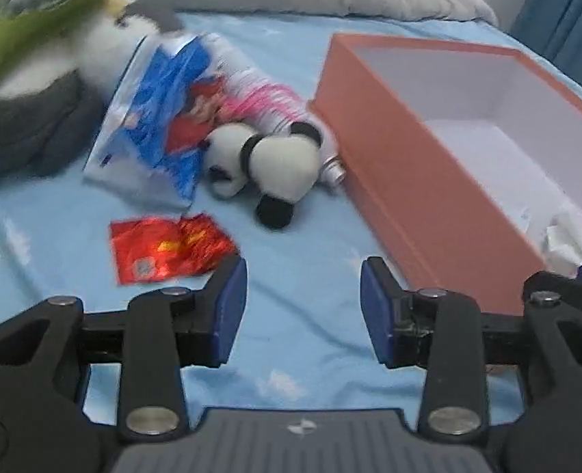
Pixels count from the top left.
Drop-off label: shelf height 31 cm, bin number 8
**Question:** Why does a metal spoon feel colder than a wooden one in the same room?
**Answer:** Metal conducts heat away from your hand faster than wood does.

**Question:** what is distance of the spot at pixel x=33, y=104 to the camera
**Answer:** 37.4 cm

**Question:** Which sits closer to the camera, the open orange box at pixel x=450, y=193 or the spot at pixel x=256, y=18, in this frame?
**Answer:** The open orange box at pixel x=450, y=193

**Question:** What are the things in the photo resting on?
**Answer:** A light blue cloth

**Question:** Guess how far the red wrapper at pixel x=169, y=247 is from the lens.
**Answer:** 39.9 cm

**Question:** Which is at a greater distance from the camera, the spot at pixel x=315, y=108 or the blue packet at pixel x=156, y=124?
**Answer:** The spot at pixel x=315, y=108

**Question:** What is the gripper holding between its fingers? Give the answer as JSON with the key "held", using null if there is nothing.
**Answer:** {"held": null}

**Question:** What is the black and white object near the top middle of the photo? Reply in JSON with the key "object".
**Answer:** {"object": "plush toy"}

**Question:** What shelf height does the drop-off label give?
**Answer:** 31 cm

